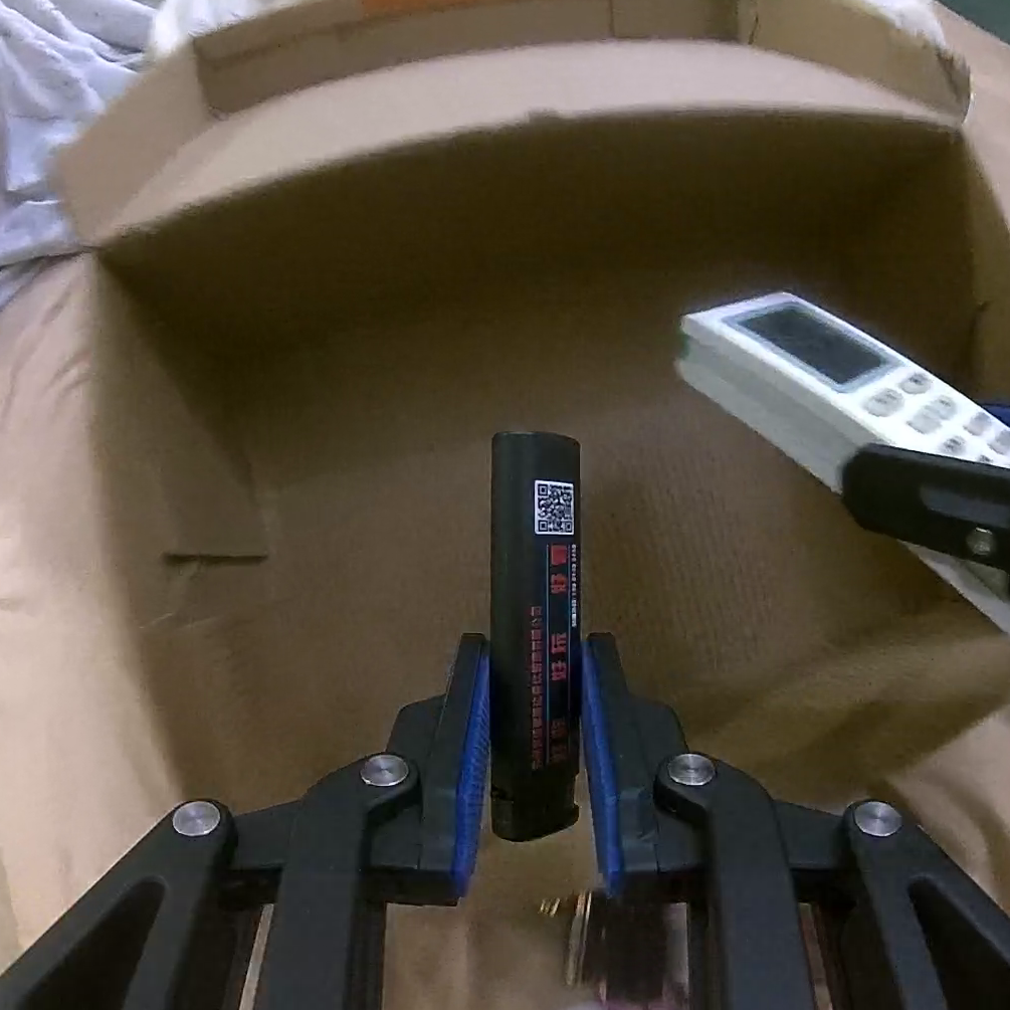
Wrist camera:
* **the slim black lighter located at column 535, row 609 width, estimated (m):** 0.017
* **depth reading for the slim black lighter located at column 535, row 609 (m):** 0.108
